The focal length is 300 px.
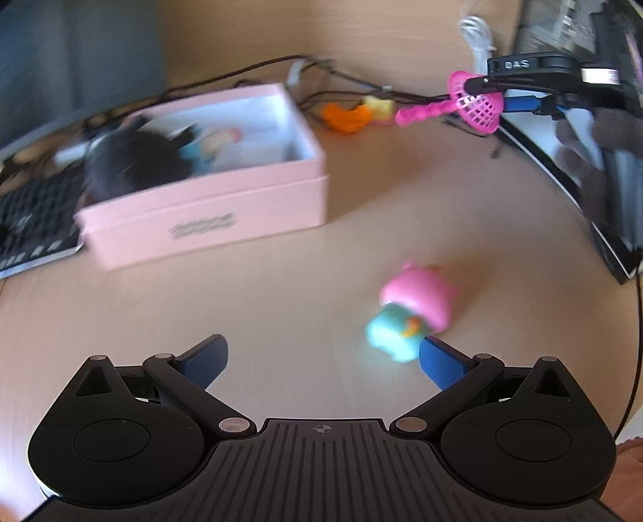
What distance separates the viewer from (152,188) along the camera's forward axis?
0.18 meters

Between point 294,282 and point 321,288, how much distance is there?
2.0cm

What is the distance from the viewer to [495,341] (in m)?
0.20

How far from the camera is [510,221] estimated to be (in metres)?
0.29

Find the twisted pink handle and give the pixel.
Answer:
(426,111)

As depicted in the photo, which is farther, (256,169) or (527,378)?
(256,169)

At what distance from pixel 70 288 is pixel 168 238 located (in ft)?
0.39

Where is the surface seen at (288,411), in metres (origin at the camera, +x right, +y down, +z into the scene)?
(-0.020, 0.089, 0.165)

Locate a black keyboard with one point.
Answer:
[32, 217]

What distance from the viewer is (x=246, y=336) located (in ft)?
0.64

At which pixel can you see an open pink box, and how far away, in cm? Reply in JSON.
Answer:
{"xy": [209, 205], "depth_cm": 20.6}

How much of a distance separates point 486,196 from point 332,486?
1.153 feet

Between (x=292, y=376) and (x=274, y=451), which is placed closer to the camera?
(x=274, y=451)

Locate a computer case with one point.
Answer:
[595, 161]

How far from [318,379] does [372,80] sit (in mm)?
462

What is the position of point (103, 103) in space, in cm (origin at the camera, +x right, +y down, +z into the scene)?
(-25.8, -18.9, 24.4)

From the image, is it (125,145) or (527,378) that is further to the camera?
(125,145)

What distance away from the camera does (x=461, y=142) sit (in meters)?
0.39

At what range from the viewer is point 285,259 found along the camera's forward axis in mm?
236

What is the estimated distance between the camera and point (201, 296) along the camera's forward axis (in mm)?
211

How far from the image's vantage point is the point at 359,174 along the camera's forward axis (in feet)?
1.03
